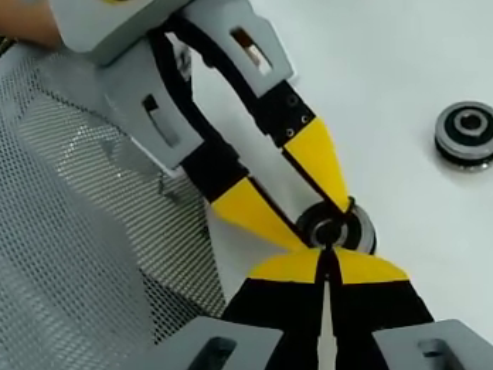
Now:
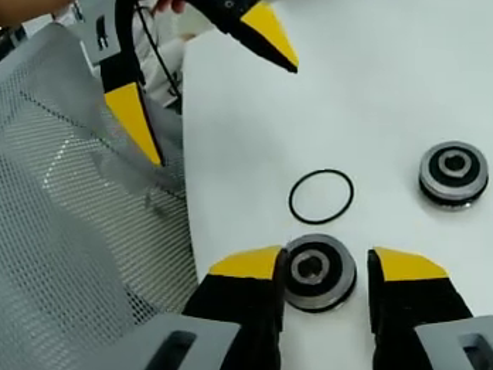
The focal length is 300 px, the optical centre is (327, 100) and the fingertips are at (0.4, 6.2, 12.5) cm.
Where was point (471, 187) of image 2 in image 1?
[487, 147]
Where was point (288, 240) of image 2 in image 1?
[304, 209]
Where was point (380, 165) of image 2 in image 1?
[394, 127]
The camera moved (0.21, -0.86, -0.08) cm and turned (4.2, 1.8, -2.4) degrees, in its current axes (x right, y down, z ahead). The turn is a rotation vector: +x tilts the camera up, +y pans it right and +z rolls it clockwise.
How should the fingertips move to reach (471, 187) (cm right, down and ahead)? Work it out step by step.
Same point in image 1: (487, 147)
Lens distortion: too large to triangulate
Depth by eye ≈ 14.6 cm
Right of the camera ≈ 7.8 cm
Down from the camera ≈ 4.8 cm
From the fingertips = (right, down, depth) - fingertips = (7.8, 4.8, 14.6) - (0.4, 6.2, 12.5) = (7.4, -1.4, 2.1) cm
Between the fingers? no
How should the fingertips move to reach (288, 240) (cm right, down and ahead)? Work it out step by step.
Same point in image 1: (304, 209)
Lens distortion: too large to triangulate
Depth by eye ≈ 16.8 cm
Right of the camera ≈ -2.4 cm
Down from the camera ≈ 8.5 cm
From the fingertips = (right, down, depth) - fingertips = (-2.4, 8.5, 16.8) - (0.4, 6.2, 12.5) = (-2.8, 2.3, 4.3) cm
Between the fingers? no
